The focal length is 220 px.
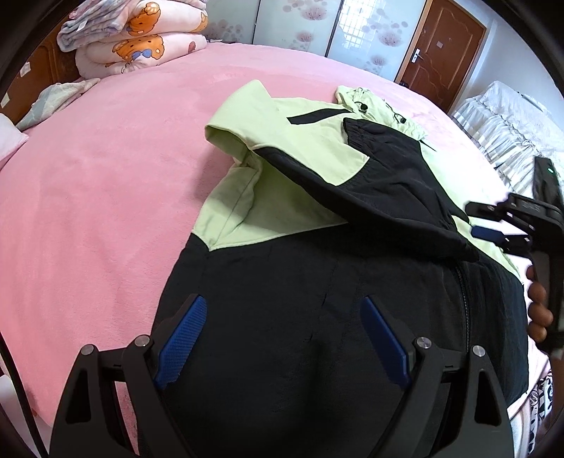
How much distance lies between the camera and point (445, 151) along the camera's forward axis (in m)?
0.45

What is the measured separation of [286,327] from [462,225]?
33.8 centimetres

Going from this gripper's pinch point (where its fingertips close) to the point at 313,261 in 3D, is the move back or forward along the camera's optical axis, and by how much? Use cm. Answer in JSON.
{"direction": "forward", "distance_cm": 4.6}

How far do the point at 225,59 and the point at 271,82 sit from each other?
40.9 cm

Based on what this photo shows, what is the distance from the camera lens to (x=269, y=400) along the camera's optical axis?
0.357 ft

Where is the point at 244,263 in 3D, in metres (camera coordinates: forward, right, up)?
(0.165, -0.027, -0.019)

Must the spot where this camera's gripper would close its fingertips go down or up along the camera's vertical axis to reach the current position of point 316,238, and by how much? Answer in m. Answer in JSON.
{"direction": "up", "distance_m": 0.035}

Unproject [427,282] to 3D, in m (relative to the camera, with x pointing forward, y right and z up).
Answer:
(0.181, 0.149, -0.044)

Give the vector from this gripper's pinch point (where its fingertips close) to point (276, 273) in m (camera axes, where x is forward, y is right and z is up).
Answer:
(0.034, -0.003, 0.008)

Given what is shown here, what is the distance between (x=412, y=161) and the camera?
309 mm

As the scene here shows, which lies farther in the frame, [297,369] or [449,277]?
[449,277]

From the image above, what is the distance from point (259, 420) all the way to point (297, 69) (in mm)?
943

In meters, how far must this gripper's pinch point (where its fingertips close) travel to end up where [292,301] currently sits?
0.03

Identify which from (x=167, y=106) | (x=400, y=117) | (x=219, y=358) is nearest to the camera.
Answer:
(x=219, y=358)

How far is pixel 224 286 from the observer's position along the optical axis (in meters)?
0.15

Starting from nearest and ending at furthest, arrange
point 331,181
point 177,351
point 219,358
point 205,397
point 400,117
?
point 177,351 → point 205,397 → point 219,358 → point 331,181 → point 400,117

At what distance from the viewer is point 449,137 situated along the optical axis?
578 mm

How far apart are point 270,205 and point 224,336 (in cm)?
12.1

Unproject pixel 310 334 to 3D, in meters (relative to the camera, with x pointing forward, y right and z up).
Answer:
(0.141, 0.021, -0.067)

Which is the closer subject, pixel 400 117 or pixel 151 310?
pixel 151 310

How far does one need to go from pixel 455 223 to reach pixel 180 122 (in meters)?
0.46

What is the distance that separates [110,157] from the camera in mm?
218

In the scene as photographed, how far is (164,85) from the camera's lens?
392 mm

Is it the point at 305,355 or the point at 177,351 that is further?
the point at 305,355

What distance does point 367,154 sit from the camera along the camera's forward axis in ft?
0.97

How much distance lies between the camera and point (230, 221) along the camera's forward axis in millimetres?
184

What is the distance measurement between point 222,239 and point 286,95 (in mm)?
410
